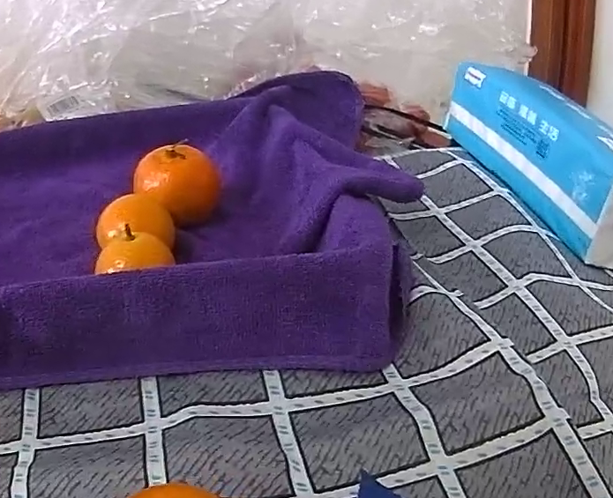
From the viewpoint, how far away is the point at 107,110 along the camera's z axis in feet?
1.178

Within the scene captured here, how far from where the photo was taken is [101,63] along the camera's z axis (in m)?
0.353

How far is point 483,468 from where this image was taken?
0.486 ft

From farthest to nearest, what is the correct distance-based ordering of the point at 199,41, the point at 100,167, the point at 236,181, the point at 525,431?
1. the point at 199,41
2. the point at 100,167
3. the point at 236,181
4. the point at 525,431

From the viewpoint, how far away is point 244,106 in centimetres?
34.8

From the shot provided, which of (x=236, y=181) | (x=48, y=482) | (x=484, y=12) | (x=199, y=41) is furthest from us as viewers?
(x=484, y=12)

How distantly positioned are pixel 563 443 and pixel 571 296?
0.092m

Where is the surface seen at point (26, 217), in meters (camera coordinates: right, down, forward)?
(-0.153, -0.024, 0.276)

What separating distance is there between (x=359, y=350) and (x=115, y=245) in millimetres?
94

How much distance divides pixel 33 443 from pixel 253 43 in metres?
0.303

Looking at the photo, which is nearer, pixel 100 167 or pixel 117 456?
pixel 117 456

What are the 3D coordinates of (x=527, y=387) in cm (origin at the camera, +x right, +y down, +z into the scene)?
(7.6, 4.0, 16.7)

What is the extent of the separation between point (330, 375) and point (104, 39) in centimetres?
29.2

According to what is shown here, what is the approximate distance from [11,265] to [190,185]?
0.093m

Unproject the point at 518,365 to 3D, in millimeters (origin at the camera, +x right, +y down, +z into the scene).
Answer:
(75, 35, 176)

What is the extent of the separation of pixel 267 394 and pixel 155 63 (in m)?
0.277

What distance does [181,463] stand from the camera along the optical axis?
0.146 m

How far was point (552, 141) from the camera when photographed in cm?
27.4

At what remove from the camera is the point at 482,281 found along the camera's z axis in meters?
0.240

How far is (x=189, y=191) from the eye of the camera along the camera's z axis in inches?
9.80

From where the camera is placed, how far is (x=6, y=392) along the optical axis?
0.540 ft

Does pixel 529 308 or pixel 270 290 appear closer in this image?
pixel 270 290

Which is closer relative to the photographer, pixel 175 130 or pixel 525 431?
pixel 525 431
